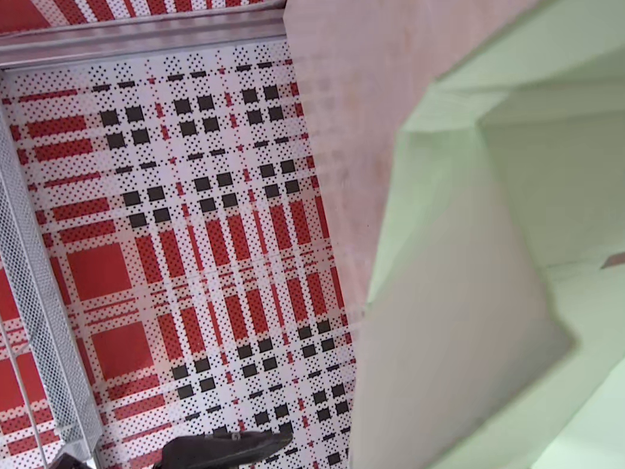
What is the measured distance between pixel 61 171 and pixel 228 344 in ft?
1.089

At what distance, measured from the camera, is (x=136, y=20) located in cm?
60.3

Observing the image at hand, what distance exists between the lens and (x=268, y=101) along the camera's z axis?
0.665 metres

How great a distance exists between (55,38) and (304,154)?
0.359 meters

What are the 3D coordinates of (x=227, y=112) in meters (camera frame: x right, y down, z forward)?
(-0.127, -0.173, 0.653)

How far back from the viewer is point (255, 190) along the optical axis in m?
0.658

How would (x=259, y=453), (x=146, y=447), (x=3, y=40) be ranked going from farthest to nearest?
(x=146, y=447) > (x=3, y=40) > (x=259, y=453)

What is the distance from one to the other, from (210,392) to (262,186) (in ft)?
1.045

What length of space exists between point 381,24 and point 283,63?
0.384m

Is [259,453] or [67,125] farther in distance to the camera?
[67,125]

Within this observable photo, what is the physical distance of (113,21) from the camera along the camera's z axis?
594 millimetres

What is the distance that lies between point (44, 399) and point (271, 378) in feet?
1.060

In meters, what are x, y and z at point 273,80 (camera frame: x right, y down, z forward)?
(-0.057, -0.225, 0.667)

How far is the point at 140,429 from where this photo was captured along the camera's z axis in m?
0.619

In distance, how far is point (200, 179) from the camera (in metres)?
0.643

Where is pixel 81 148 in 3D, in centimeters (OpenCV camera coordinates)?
(-32.5, -11.1, 61.2)

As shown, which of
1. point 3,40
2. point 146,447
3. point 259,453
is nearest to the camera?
point 259,453

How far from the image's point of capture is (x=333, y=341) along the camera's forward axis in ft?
2.232

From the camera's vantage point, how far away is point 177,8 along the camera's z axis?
0.599 m

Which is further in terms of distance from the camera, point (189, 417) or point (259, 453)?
point (189, 417)

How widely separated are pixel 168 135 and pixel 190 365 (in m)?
0.330

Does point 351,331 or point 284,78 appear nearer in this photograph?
point 351,331

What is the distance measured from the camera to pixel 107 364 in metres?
0.612
